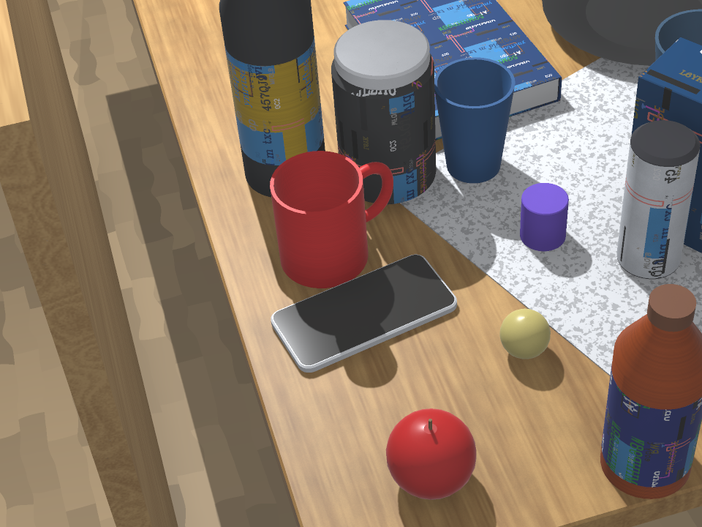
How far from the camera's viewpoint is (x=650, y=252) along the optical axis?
3.567 feet

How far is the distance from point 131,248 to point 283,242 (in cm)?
102.5

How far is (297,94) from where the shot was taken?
3.717ft

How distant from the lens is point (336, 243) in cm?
109.7

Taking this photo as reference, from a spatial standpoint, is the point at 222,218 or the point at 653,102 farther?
the point at 222,218

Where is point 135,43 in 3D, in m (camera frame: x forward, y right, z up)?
(2.470, -0.397, 0.405)

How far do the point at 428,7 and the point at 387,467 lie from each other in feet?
1.826

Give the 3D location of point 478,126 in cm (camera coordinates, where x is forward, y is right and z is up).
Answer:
(114.9, 10.9, 11.8)

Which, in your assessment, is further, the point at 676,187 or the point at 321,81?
the point at 321,81

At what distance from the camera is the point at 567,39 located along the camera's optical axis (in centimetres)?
131.7

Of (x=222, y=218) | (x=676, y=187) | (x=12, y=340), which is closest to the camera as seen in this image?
(x=676, y=187)

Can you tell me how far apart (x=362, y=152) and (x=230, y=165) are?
0.508ft

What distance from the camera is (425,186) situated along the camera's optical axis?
3.912 feet

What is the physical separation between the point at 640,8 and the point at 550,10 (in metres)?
0.095

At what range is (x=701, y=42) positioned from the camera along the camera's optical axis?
121.0 cm

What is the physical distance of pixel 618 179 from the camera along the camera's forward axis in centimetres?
120.1

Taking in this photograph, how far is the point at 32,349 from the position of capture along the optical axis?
1.965 meters
